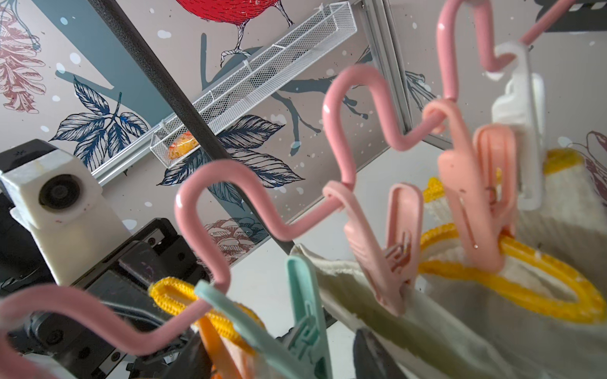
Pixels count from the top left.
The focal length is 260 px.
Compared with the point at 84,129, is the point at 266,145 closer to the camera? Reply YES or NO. NO
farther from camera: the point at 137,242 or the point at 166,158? That's the point at 166,158.
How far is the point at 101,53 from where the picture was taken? I'd estimate 45.9 centimeters.
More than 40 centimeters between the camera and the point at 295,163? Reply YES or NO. YES
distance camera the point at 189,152 Somewhere near 48.6 centimeters.
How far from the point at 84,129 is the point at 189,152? Straight line: 23.4 centimeters.
